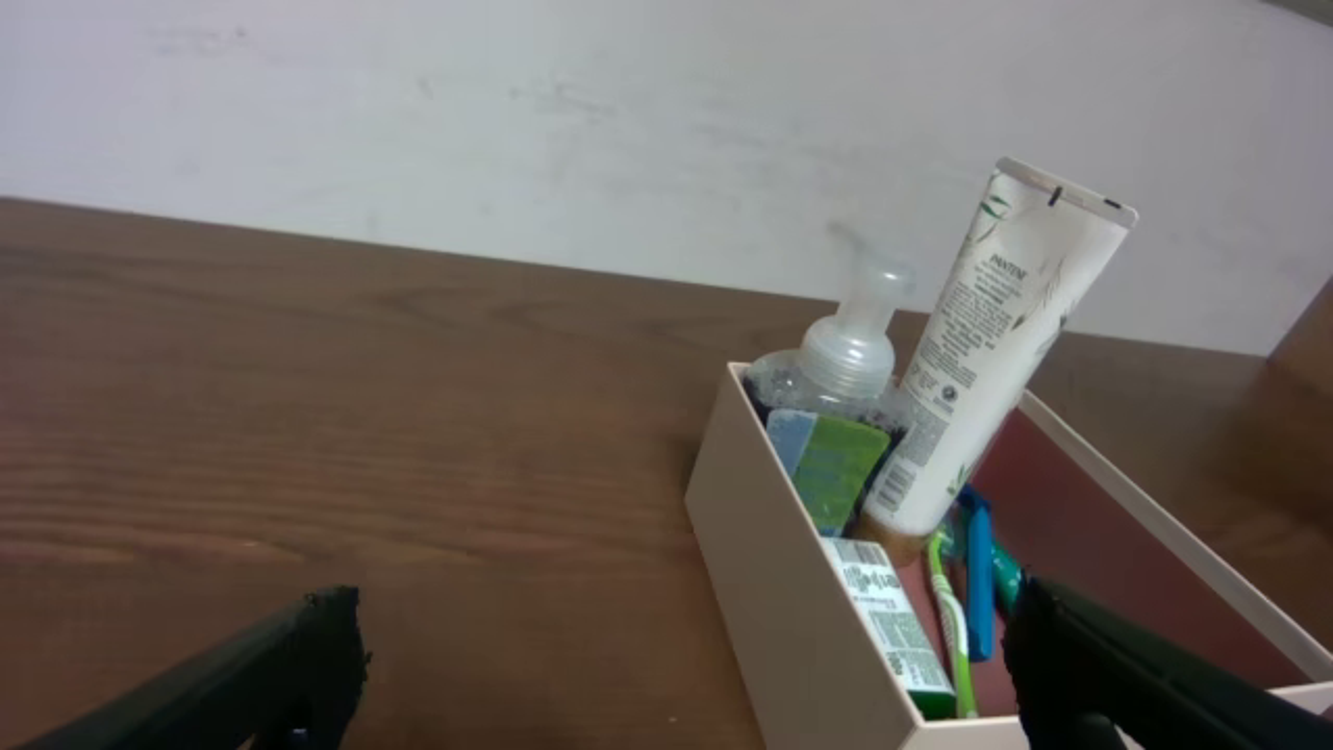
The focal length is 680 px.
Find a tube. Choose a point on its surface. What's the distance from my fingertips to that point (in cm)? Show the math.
Where the fingertips would meet: at (663, 615), depth ≈ 9.5 cm
Tube: at (1048, 230), depth ≈ 28.5 cm
Ahead = object depth - fingertip depth = 28.5 - 9.5 = 19.0 cm
Right of the fingertips ≈ 16.2 cm
Down from the fingertips ≈ -9.6 cm
Straight-line distance = √(ahead² + right² + down²) = √(19.0² + 16.2² + (-9.6)²) = 26.8 cm
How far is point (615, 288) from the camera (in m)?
0.603
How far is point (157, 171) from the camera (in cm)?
50.6
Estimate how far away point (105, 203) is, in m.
0.511
